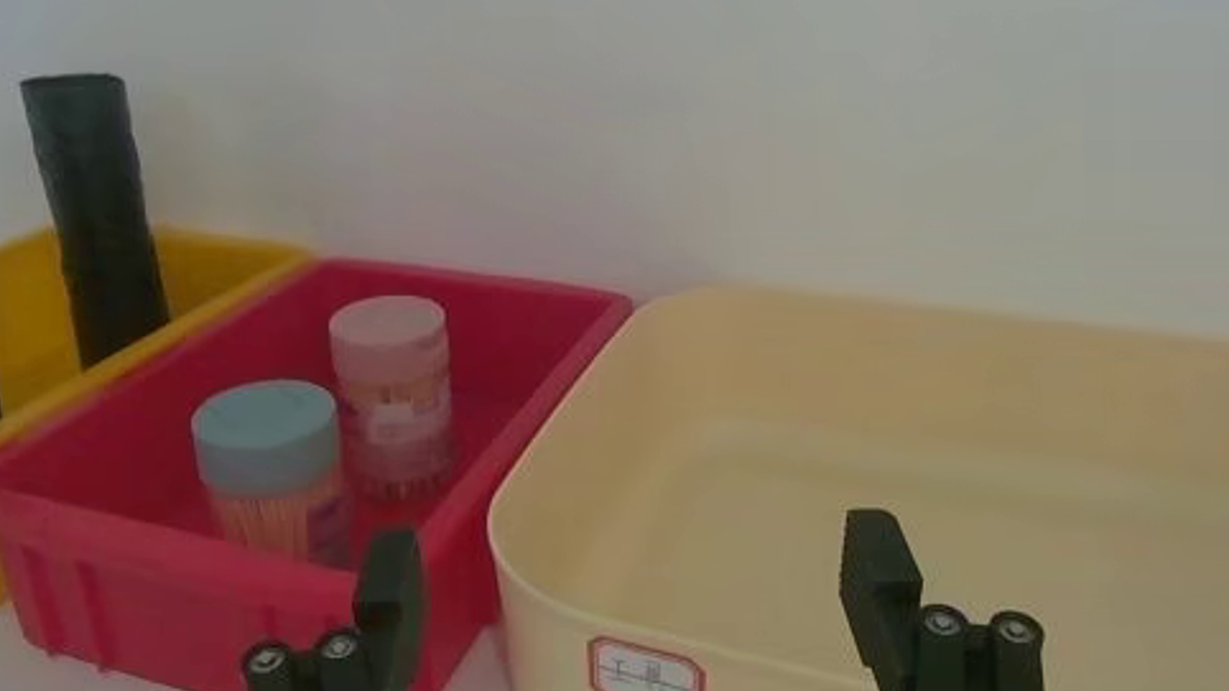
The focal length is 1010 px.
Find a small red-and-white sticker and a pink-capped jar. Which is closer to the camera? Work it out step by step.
Small red-and-white sticker: pixel (641, 679), depth ≈ 25.7 cm
Pink-capped jar: pixel (386, 337), depth ≈ 40.9 cm
Compare the depths: 25.7 < 40.9
Closer to the camera: small red-and-white sticker
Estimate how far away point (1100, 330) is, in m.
0.417
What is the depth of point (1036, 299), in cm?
43.3
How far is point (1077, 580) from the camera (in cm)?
38.3
